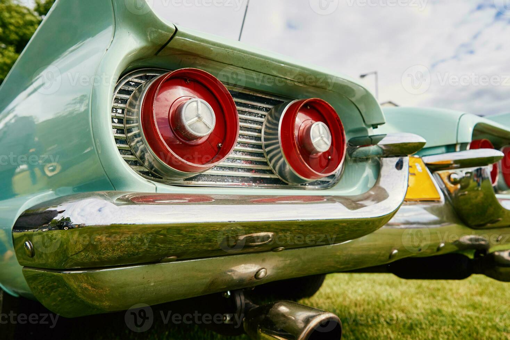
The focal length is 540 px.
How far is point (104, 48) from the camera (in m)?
0.83
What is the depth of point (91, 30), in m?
0.86
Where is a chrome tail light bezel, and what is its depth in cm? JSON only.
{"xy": [142, 139], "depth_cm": 83.5}
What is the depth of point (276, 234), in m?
0.84
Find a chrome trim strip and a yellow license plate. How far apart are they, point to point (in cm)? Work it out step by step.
Chrome trim strip: pixel (196, 224), depth ≈ 75.7 cm
Yellow license plate: pixel (420, 182), depth ≈ 116.6 cm
Difference across the image ≈ 44.2 cm
Depth difference = 116.6 - 75.7 = 40.9 cm
Distance = sqrt(difference across the image^2 + depth difference^2) = sqrt(44.2^2 + 40.9^2) = 60.2 cm
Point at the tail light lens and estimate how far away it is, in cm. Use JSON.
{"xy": [182, 124], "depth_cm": 83.1}
